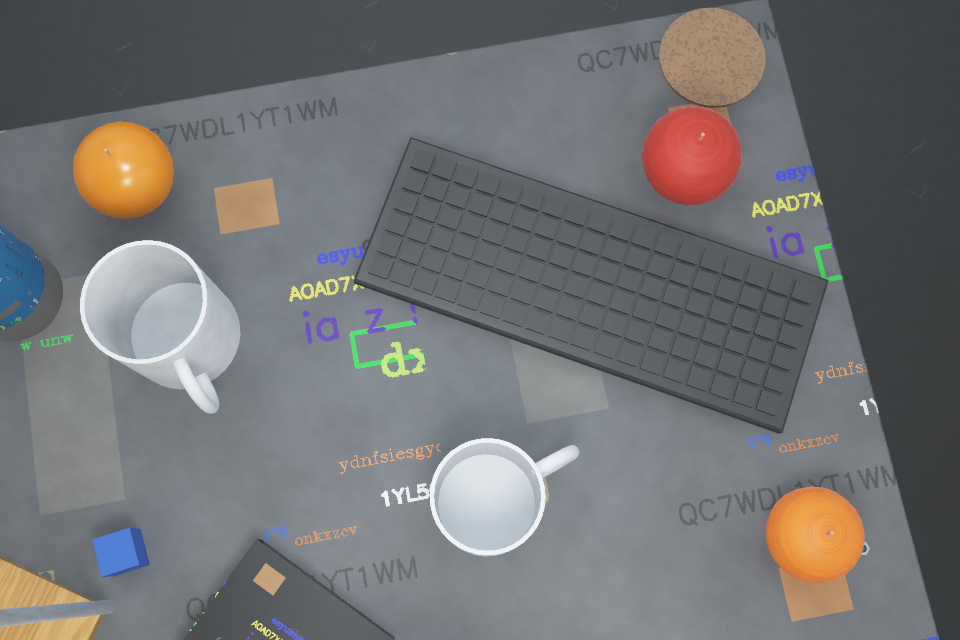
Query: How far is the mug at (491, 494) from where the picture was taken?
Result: 34.2 in
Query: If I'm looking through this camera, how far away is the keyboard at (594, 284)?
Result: 35.1 in
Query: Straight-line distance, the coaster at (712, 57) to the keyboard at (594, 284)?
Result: 9.0 in
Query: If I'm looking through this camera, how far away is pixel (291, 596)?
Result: 32.9 in
